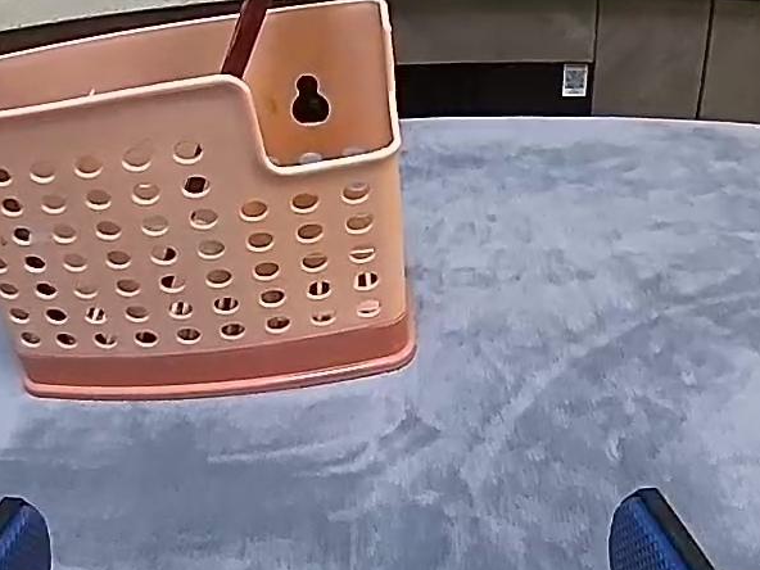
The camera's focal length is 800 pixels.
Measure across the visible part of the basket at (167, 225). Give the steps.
True size ≈ 15.9 cm
Edge pixels: (144, 30), (196, 396)
Size in pixels = √((196 - 144)² + (396 - 30)²) = 370 px
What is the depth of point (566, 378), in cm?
33.1
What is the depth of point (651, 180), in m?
0.443
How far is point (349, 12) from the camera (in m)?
0.302
